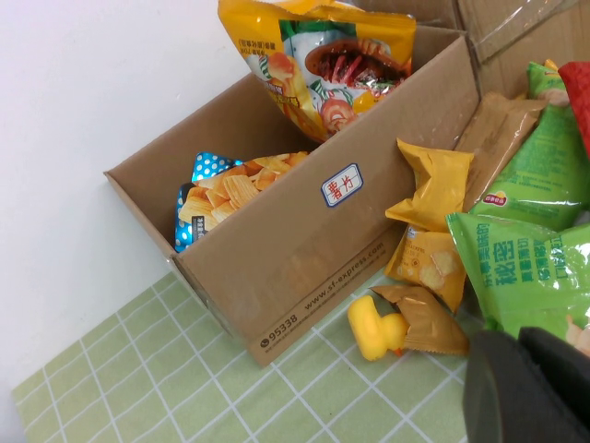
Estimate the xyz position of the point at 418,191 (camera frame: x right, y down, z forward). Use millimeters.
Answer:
(102, -30, 448)

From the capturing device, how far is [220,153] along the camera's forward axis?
1.993 feet

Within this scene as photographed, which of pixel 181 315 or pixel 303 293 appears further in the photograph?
pixel 181 315

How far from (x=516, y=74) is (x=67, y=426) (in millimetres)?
551

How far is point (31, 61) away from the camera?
19.63 inches

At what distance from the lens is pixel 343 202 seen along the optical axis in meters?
0.46

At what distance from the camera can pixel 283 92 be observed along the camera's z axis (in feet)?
1.62

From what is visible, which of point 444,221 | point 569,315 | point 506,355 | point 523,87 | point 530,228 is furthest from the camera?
point 523,87

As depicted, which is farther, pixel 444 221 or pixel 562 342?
pixel 444 221

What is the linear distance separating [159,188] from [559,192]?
1.244 ft

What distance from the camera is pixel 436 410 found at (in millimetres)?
399

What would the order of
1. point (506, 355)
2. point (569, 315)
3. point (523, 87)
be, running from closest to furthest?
point (506, 355), point (569, 315), point (523, 87)

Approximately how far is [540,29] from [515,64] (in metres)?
0.04

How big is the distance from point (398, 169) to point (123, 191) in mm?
259

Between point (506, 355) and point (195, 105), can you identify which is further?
point (195, 105)

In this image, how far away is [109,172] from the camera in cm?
56.1

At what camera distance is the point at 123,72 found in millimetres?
542

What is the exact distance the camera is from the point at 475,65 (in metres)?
0.51

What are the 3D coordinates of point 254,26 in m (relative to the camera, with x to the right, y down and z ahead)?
(-0.030, -0.167, 0.461)

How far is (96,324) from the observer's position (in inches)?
24.87

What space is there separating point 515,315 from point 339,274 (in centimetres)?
16.1

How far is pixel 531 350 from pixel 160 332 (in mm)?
521

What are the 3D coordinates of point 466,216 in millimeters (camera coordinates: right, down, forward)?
(126, -9, 403)
